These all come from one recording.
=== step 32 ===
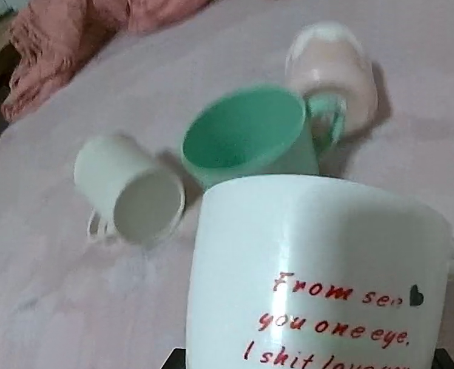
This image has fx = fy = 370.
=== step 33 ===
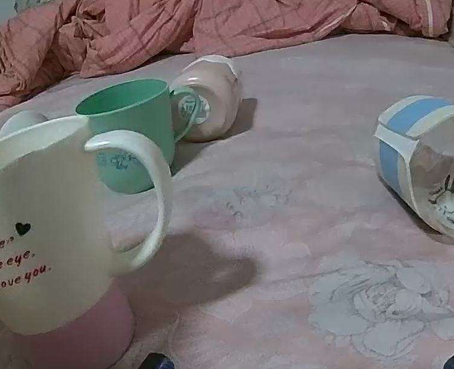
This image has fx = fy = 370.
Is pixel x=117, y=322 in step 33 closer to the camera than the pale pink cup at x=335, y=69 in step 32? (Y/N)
Y.
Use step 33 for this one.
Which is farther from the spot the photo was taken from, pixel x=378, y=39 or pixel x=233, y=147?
Pixel x=378, y=39.
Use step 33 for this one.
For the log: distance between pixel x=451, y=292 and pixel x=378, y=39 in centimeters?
88.8 cm.
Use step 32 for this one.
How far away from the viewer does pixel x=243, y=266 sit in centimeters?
8.3 cm.
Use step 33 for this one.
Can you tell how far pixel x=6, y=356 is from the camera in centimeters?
17.3 cm.
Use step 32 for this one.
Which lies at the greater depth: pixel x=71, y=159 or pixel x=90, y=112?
Pixel x=90, y=112.
